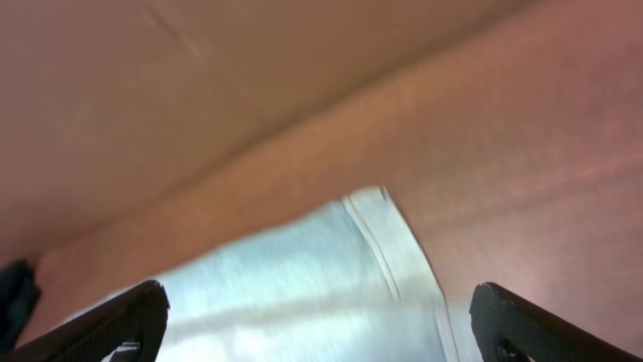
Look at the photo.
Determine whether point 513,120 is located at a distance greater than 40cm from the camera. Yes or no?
no

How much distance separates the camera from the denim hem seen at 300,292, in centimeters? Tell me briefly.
The depth is 28.6cm.

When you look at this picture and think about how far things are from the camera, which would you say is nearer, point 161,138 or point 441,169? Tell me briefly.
That's point 441,169.

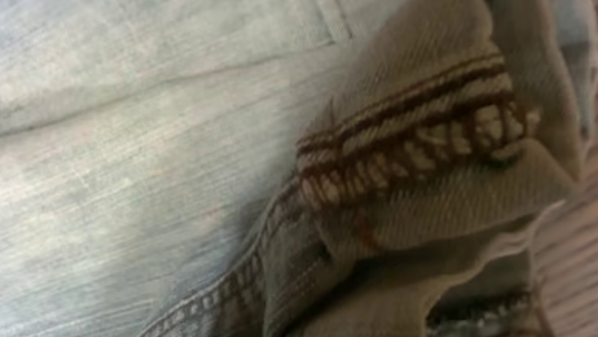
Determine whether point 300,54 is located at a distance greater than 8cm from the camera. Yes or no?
yes

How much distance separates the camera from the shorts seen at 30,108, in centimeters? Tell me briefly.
The depth is 16.6cm.

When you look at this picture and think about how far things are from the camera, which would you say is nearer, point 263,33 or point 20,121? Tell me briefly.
That's point 263,33.

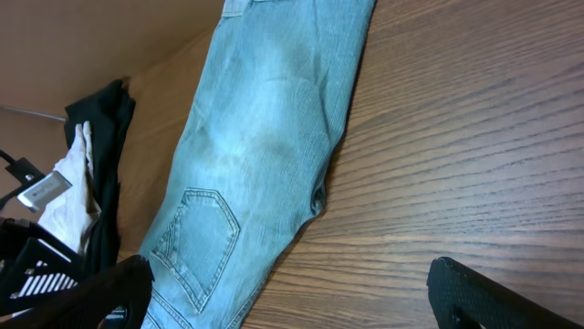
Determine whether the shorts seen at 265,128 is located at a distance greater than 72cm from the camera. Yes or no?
no

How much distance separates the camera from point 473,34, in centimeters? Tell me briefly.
The depth is 26.5cm.

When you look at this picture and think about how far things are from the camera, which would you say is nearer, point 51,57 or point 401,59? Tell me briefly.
That's point 401,59.

